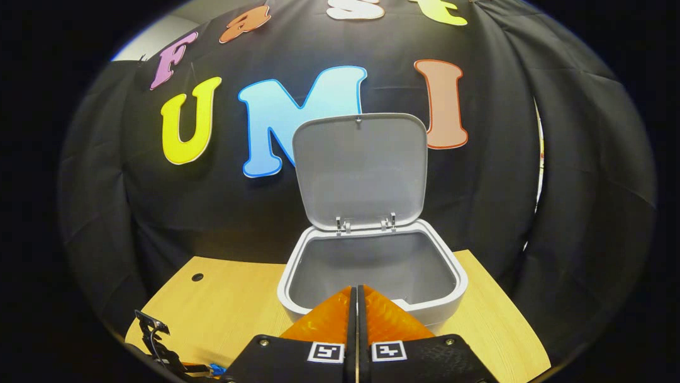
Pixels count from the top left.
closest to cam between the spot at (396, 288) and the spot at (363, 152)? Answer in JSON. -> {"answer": "spot at (363, 152)"}
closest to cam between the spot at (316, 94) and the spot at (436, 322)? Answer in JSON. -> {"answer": "spot at (436, 322)"}
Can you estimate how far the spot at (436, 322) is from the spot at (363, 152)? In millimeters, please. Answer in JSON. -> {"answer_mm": 265}
